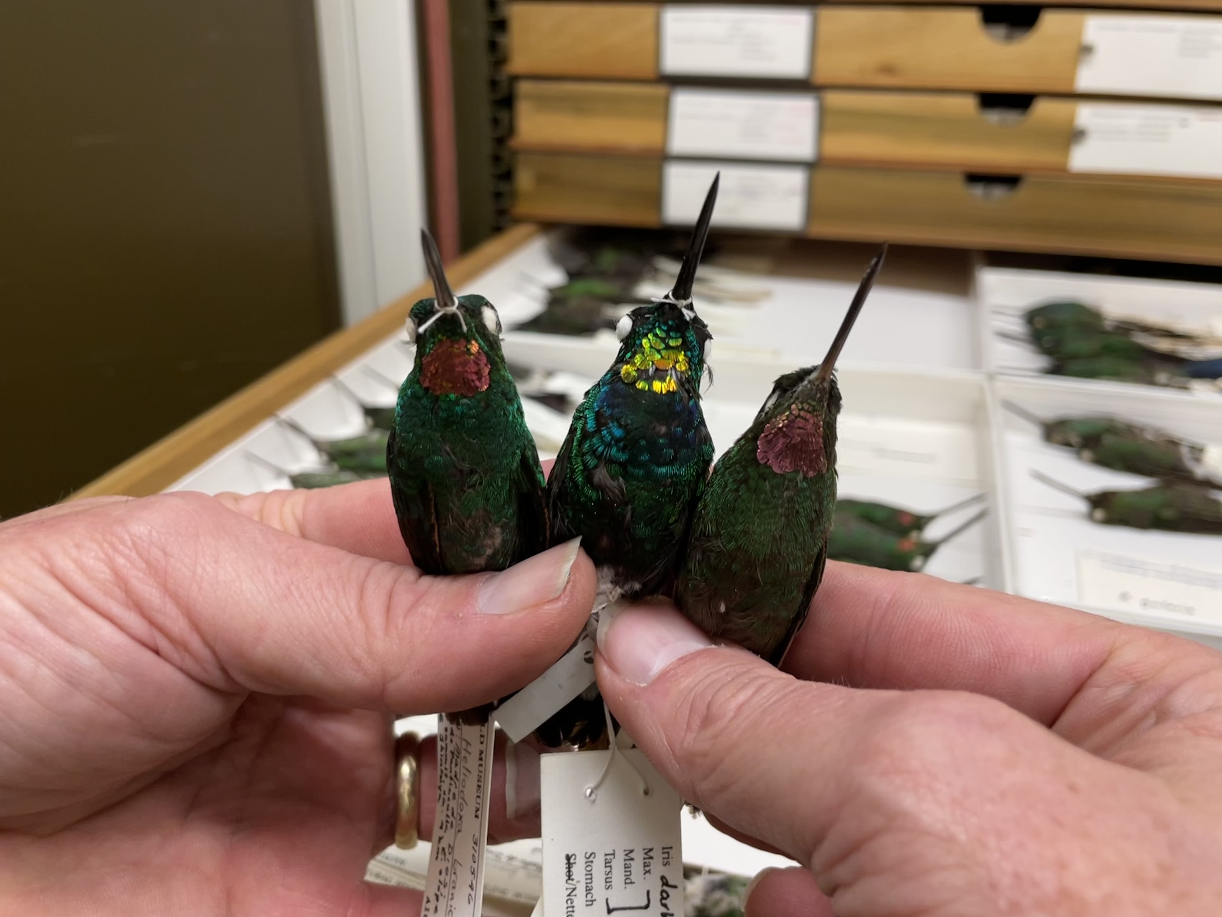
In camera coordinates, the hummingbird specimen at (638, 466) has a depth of 22.0 cm.
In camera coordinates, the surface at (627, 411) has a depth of 21.9 cm.
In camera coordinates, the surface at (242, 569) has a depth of 22.7 cm.
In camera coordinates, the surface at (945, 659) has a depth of 25.3 cm.
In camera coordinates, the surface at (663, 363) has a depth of 22.0 cm.
